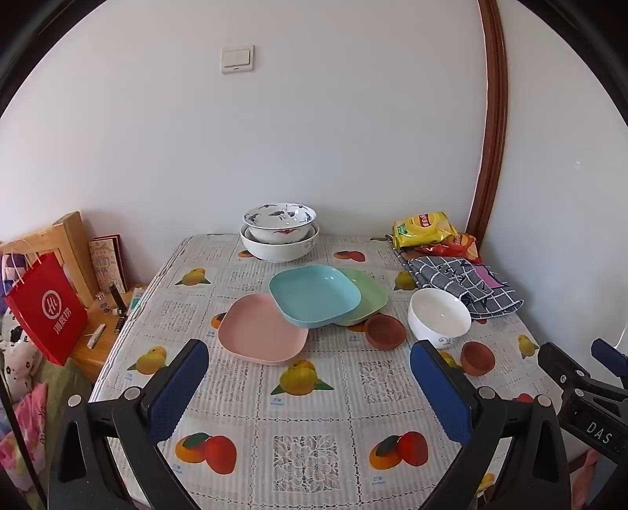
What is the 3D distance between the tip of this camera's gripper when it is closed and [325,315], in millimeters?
265

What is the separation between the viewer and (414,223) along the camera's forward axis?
2.056 feet

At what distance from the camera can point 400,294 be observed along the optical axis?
497 millimetres

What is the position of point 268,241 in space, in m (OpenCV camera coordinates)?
(-0.094, -0.072, 0.539)

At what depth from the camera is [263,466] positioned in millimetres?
215

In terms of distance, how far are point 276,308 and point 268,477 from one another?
283 millimetres

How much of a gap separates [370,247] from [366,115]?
0.38 m

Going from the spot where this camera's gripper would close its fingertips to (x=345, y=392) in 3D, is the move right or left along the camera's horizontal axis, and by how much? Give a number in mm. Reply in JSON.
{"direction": "right", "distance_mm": 51}

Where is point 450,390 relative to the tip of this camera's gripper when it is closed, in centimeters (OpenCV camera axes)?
(5.0, 0.7, -6.2)

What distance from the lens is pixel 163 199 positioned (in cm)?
62.5

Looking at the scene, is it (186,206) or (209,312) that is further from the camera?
(186,206)

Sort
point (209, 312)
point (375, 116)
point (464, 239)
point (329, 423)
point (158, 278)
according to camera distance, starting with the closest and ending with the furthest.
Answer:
point (329, 423)
point (209, 312)
point (158, 278)
point (375, 116)
point (464, 239)

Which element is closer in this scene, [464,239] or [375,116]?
[375,116]

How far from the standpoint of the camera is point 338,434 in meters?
0.26

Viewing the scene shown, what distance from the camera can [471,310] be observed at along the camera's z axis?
0.43 metres

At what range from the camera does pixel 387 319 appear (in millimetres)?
400

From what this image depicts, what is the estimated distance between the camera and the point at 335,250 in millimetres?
644

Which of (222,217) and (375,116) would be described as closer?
(375,116)

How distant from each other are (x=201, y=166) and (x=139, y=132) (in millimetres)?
251

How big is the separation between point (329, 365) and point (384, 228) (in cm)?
51.7

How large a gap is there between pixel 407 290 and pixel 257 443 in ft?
1.40

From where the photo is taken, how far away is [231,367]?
337mm

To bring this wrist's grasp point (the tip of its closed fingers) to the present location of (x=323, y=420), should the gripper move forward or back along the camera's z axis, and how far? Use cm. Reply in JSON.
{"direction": "forward", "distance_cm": 14.3}

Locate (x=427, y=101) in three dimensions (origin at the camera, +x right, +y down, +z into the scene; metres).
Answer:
(0.345, -0.504, 0.512)

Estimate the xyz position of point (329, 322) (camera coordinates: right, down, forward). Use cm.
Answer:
(2.9, 7.4, 35.7)

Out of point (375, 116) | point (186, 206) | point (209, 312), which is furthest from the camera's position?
point (186, 206)

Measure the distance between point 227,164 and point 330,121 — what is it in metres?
0.30
